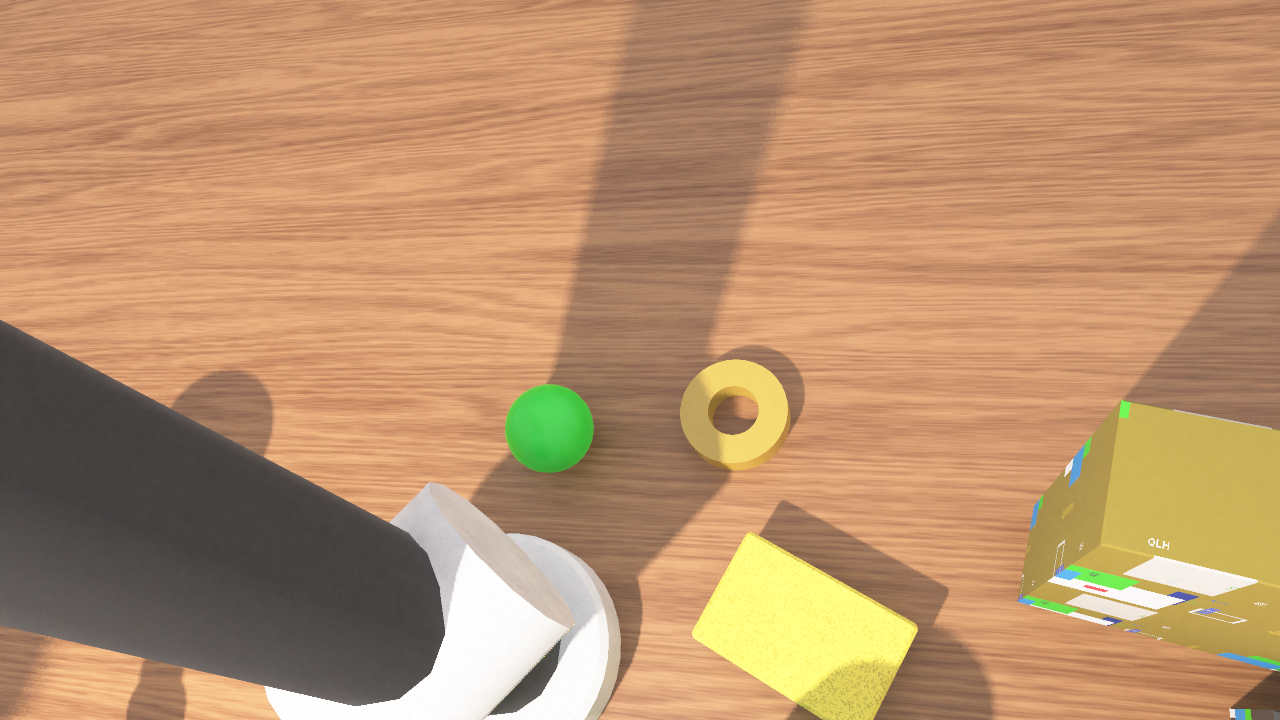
Q: i need the depth for the ball at x=549, y=428
Use cm.
A: 53.7 cm
Q: How far into the scene is the sponge at x=804, y=632, counting from the camera? Use cm.
A: 47.7 cm
Q: How far is the point at x=1029, y=585 from where the picture was taken? Use cm.
A: 45.6 cm
Q: How far is the sponge at x=804, y=632 away from the ball at x=549, y=428? Use cm.
A: 18.9 cm
Q: Between the point at x=731, y=644 and the point at x=598, y=700, what's the distance? Use cm.
A: 8.5 cm
Q: the depth at the point at x=667, y=551? Use cm.
A: 54.7 cm
